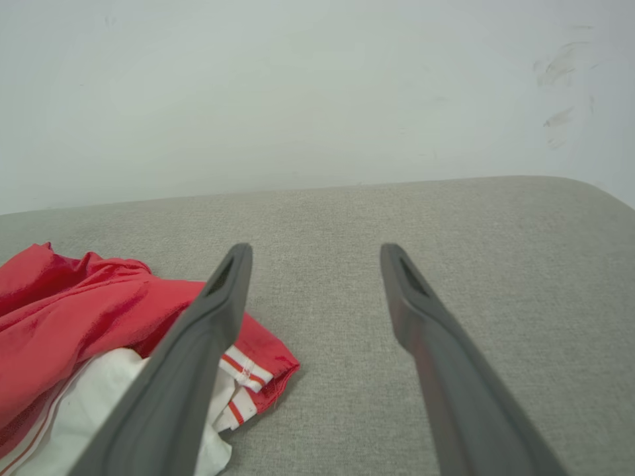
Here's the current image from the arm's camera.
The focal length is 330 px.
i need the depth for the garment at (55, 311) -> The photo places the garment at (55, 311) at a depth of 23.6cm.
What depth does the camera see pixel (67, 365) at? -> The camera is separated from pixel (67, 365) by 19.4cm.
How far away from the viewer does pixel (235, 365) sit? -> The estimated depth of pixel (235, 365) from the camera is 19.4cm.
